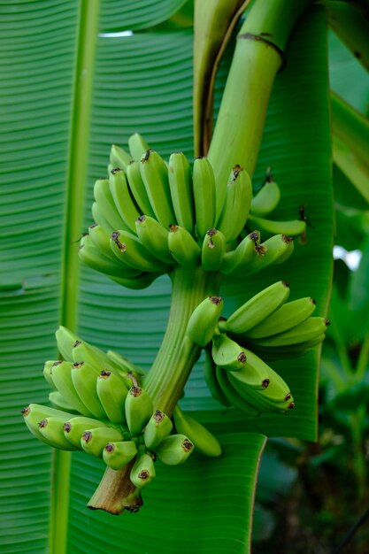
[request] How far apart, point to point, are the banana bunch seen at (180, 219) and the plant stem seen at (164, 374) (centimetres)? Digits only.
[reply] 19.0
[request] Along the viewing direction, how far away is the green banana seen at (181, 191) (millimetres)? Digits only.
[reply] 1083
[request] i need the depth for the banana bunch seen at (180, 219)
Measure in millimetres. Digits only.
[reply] 1085
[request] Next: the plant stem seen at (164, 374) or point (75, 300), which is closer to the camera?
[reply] plant stem seen at (164, 374)
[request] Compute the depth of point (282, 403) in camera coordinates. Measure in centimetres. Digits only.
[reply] 101.8
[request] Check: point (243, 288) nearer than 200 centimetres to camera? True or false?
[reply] True
